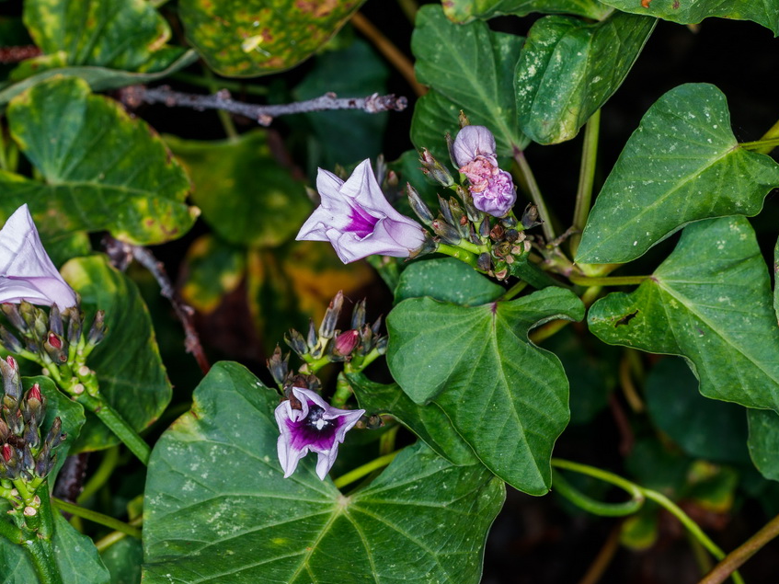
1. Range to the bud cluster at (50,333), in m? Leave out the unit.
0.34
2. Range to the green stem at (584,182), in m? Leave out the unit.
0.35
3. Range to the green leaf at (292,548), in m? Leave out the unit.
0.34
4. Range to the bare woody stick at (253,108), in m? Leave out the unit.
0.42
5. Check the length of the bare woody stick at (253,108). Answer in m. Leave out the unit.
0.10
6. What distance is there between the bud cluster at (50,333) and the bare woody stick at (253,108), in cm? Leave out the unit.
13
